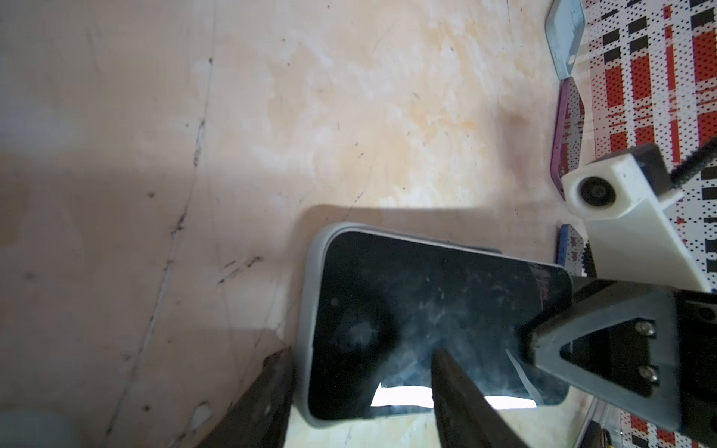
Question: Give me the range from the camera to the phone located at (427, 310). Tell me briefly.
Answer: Roughly 4.6 inches from the viewpoint.

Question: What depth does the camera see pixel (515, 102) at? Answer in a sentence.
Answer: It's 9.5 inches away.

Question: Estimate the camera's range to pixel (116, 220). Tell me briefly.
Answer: 2.8 inches or so.

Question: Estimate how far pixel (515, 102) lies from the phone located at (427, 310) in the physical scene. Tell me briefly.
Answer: Best guess: 8.7 inches.

